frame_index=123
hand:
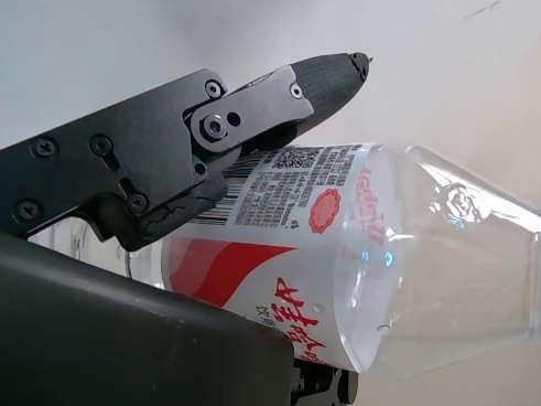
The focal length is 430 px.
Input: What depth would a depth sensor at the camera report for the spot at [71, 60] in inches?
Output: 7.1 inches
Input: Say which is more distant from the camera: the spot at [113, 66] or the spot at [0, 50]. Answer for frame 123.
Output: The spot at [113, 66]
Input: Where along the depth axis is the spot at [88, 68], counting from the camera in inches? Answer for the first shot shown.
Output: 7.3 inches
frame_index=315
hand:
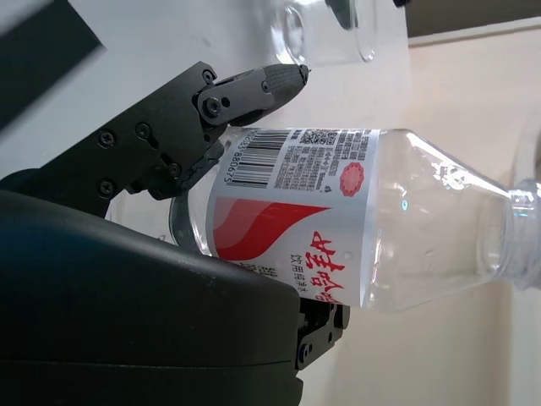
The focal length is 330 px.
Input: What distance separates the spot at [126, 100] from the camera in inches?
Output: 7.9 inches
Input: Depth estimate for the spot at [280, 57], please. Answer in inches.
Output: 12.8 inches
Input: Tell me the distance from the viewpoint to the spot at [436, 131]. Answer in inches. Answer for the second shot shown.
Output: 30.5 inches
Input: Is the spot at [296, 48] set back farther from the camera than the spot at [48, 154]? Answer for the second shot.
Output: Yes
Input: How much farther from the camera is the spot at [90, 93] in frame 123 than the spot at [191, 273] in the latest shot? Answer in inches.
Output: 5.0 inches
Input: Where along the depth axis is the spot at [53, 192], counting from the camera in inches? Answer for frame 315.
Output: 2.5 inches
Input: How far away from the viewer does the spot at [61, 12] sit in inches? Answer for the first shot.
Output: 6.8 inches
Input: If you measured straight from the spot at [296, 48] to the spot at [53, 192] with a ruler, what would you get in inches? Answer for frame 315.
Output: 12.1 inches
